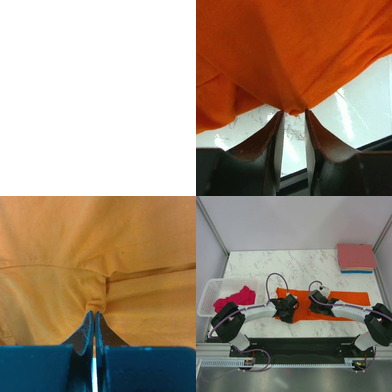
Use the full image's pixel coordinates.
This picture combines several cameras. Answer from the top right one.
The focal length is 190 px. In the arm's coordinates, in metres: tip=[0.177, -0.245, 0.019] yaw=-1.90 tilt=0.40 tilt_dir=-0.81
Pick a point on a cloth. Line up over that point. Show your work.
Cloth: at (283, 37)
Going straight down, the gripper lands at: (292, 111)
Error right in the picture ≈ -0.006 m
Error up in the picture ≈ 0.060 m
Picture right, in the arm's axes = (cos(yaw), sin(yaw)) = (cos(-1.90), sin(-1.90)) = (-0.323, -0.946)
Picture up, in the arm's axes = (-sin(yaw), cos(yaw)) = (0.946, -0.323)
Move = error right × picture right + error up × picture up = -0.006 × (-0.323, -0.946) + 0.060 × (0.946, -0.323) = (0.059, -0.014) m
Target = tip + move = (0.177, -0.245) + (0.059, -0.014) = (0.236, -0.259) m
Distance to move = √(0.059² + (-0.014)²) = 0.061 m
Lined up to begin with (within 0.02 m)? 0.061 ≥ 0.02, so no
